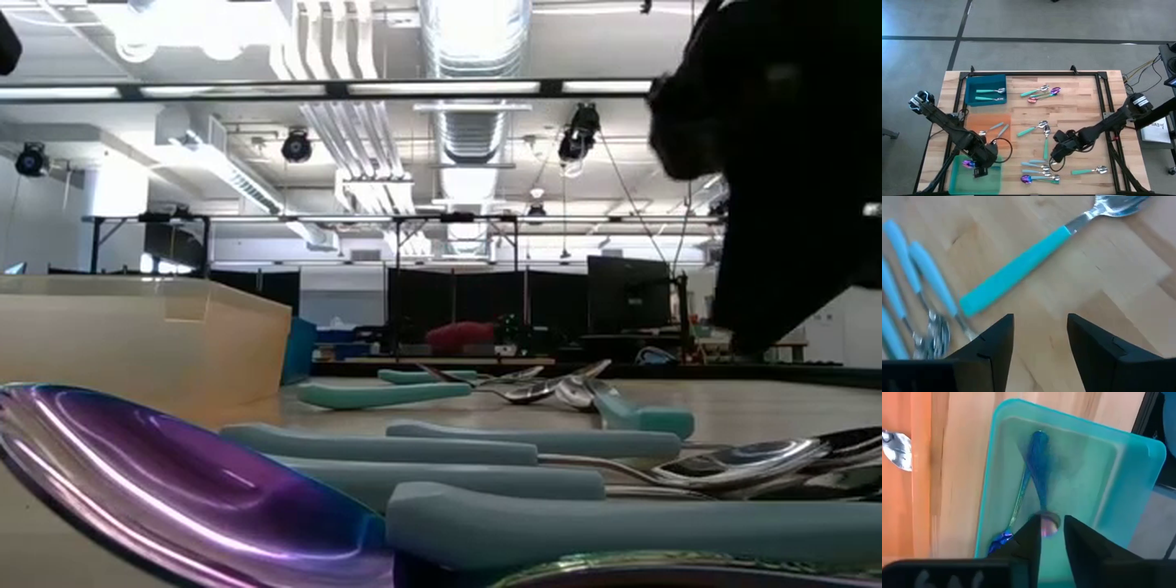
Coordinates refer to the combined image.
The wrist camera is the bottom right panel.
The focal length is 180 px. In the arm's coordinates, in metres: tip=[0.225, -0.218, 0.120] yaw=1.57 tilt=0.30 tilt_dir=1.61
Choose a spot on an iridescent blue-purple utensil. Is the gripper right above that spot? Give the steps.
Iridescent blue-purple utensil: pixel (1040, 468)
Spot straight below the gripper: (1016, 475)
Error right in the picture ≈ 0.031 m
Error up in the picture ≈ 0.007 m
Picture right, in the arm's axes = (cos(yaw), sin(yaw)) = (cos(1.57), sin(1.57)) = (0.001, 1.000)
Picture up, in the arm's axes = (-sin(yaw), cos(yaw)) = (-1.000, 0.001)
Move = error right * picture right + error up * picture up = 0.031 * (0.001, 1.000) + 0.007 * (-1.000, 0.001) = (-0.007, 0.031) m
New position = tip + move = (0.225, -0.218) + (-0.007, 0.031) = (0.218, -0.187) m
Distance to move = sqrt((-0.007)^2 + 0.031^2) = 0.032 m
Lined up (within 0.02 m)? 0.032 >= 0.02, so no
